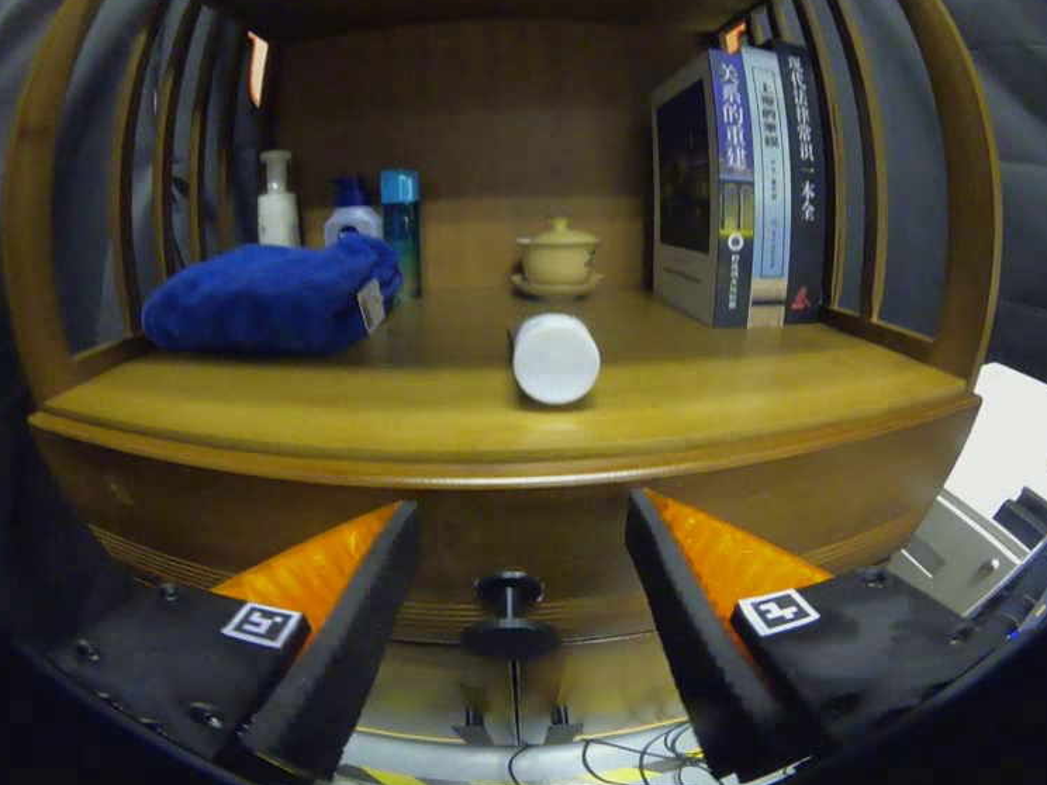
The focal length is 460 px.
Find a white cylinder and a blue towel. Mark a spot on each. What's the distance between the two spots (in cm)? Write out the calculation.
White cylinder: at (552, 339), depth ≈ 19.8 cm
Blue towel: at (258, 301), depth ≈ 26.3 cm
Gap in the image plane ≈ 18.3 cm
Depth gap = 26.3 - 19.8 = 6.5 cm
Total distance = √(gap in the image plane² + depth gap²) = √(18.3² + 6.5²) = 19.4 cm
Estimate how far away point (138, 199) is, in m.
0.250
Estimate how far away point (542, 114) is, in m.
0.478
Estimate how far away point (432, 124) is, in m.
0.476
